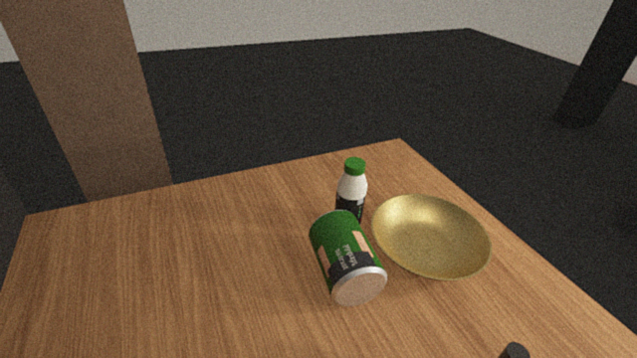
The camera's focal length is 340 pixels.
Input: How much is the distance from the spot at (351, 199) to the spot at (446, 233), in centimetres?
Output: ~17.4cm.
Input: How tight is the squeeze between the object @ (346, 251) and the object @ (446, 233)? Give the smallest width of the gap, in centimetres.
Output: ~1.4cm.
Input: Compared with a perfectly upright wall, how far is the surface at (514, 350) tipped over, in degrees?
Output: ~89 degrees.
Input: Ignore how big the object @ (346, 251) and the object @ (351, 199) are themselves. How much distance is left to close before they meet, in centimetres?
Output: ~0.9cm.
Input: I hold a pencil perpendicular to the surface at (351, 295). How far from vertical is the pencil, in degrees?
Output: ~90 degrees.
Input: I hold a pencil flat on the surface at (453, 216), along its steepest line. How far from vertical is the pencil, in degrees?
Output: ~42 degrees.
